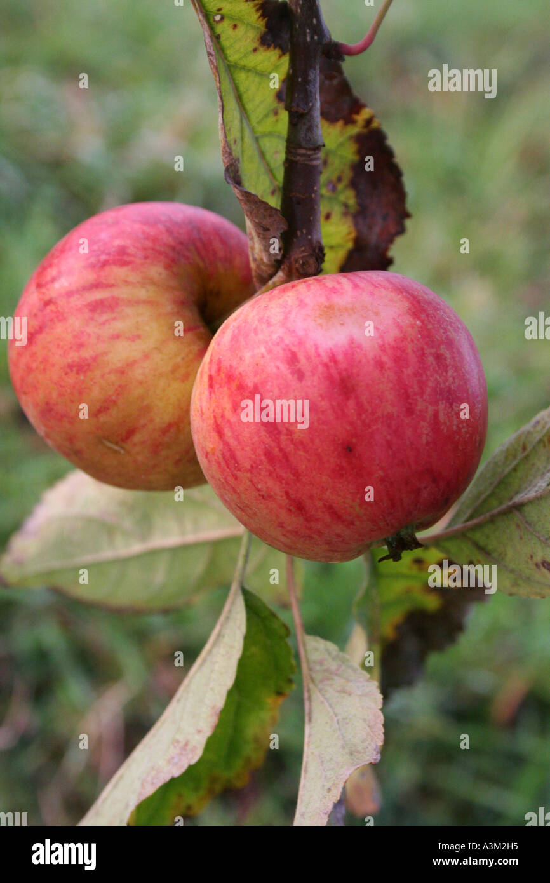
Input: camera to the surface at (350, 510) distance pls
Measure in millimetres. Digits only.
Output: 270
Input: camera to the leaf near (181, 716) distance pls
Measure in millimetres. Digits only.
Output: 319
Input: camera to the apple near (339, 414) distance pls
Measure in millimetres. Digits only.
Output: 265
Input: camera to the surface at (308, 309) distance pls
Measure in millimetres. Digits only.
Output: 270
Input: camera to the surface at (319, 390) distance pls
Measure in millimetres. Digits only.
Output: 265
